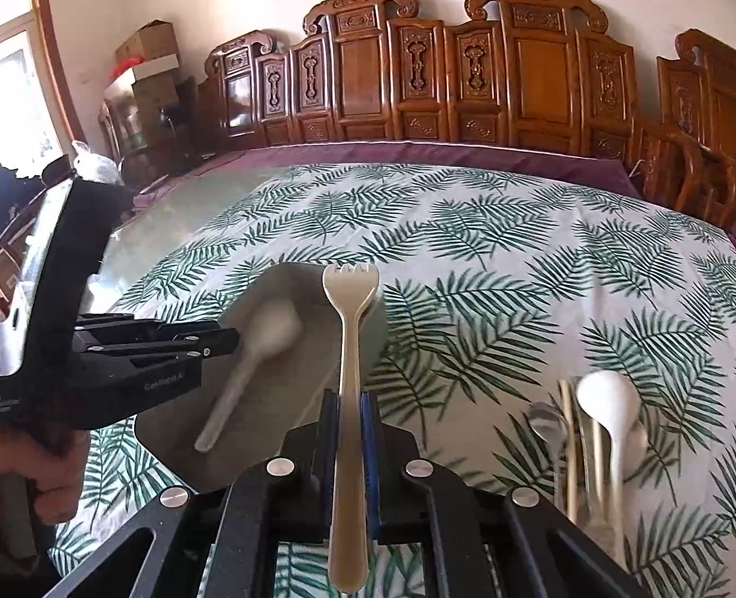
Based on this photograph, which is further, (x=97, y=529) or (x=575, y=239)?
(x=575, y=239)

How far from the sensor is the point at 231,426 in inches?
9.52

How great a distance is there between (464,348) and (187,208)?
26.67 inches

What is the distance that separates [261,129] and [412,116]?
78.6 cm

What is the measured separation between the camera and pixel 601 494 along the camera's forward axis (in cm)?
15.9

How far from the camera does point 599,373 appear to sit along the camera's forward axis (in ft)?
0.70

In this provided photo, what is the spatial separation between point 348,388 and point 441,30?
1.34 m

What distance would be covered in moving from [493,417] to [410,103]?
48.91 inches

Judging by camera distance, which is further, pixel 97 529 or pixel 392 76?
pixel 392 76

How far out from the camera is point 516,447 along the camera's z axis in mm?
203

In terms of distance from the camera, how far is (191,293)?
404 mm

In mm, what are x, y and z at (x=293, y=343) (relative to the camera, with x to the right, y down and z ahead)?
(-67, 40, 303)

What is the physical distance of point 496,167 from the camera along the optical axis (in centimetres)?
87.8

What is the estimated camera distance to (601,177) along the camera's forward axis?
2.598ft

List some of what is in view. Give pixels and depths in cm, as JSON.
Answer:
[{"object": "white spoon", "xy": [609, 404], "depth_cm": 18.7}, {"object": "tray", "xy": [174, 443], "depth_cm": 22.2}, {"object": "cream fork", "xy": [348, 387], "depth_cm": 13.5}, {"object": "metal spoon", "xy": [545, 420], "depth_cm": 21.3}, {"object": "palm-leaf cloth", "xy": [490, 254], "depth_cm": 37.4}]

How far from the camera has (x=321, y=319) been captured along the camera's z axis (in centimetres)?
32.0

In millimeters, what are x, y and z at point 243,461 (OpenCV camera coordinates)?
(-90, 119, 218)

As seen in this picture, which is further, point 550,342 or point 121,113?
point 121,113
